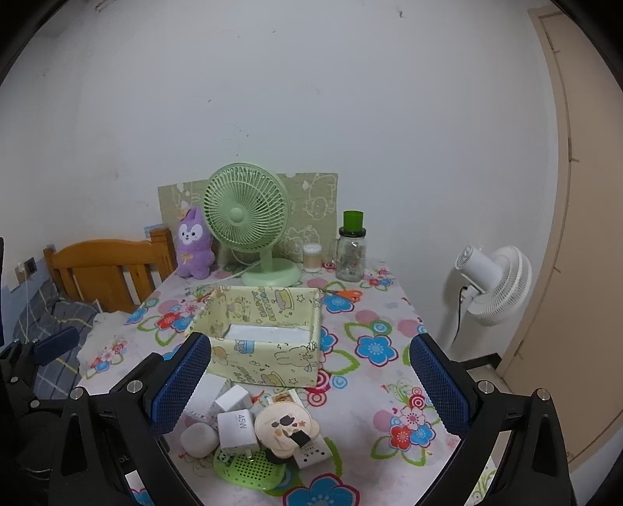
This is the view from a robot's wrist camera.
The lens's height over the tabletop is 12.5 inches.
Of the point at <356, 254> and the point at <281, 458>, the point at <356, 254> is higher.
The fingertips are 9.0 inches off the tabletop.
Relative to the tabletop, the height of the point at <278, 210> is 8.5 inches.
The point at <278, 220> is 7.6 inches above the tabletop.
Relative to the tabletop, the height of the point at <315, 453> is 0.8 inches.
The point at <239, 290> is 3.5 inches above the tabletop.
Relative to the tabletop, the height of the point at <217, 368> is 1.4 inches.
